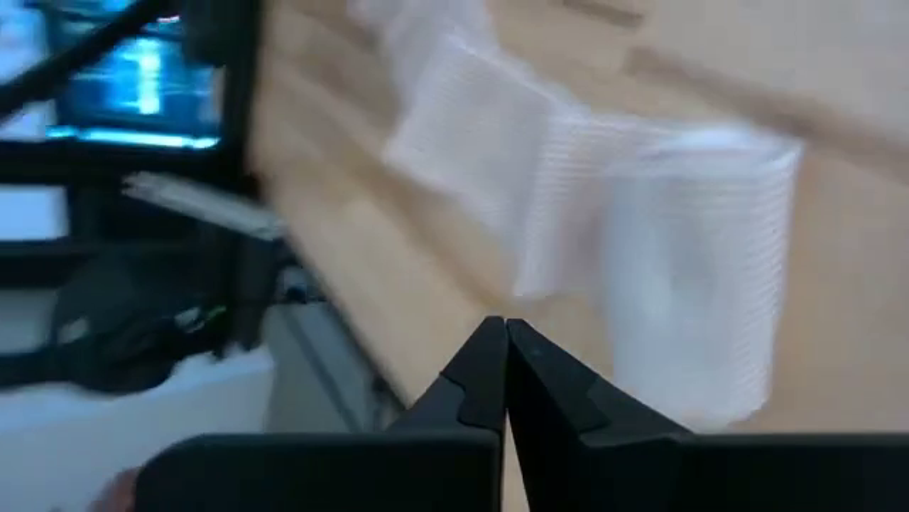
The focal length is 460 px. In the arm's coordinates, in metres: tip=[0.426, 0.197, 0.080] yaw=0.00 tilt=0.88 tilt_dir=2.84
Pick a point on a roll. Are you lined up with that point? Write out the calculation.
Roll: at (696, 285)
Going straight down, the gripper lands at: (677, 288)
Gap right in the image: about 0.007 m
Gap up in the image: about 0.003 m
Image right, in the arm's axes = (cos(yaw), sin(yaw)) = (cos(0.00), sin(0.00)) = (1.000, 0.000)
Image up, in the arm's axes = (-sin(yaw), cos(yaw)) = (0.000, 1.000)
Move = gap right * image right + gap up * image up = 0.007 * (1.000, 0.000) + 0.003 * (0.000, 1.000) = (0.007, 0.003) m
Target = tip + move = (0.426, 0.197) + (0.007, 0.003) = (0.433, 0.200) m
Length of the move = sqrt(0.007^2 + 0.003^2) = 0.008 m
Lined up (within 0.02 m)? 0.008 < 0.02, so yes
